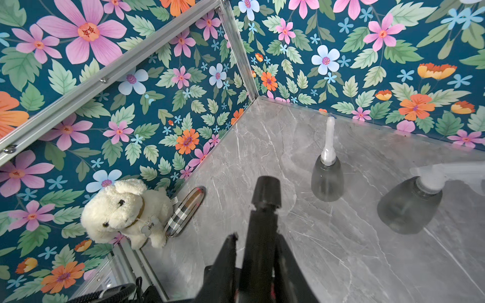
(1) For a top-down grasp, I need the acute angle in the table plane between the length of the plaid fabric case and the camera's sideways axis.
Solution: ~53 deg.
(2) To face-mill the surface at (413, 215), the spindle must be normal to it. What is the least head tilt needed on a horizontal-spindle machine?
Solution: ~7 deg.
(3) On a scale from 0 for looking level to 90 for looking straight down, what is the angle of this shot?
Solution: ~48 deg.
